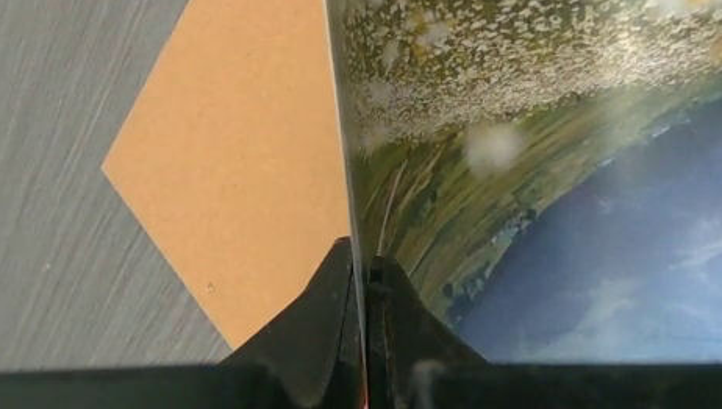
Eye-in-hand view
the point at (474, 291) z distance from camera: 0.250 m.
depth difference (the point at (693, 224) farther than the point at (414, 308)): 0.108 m.
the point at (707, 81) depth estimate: 0.204 m.
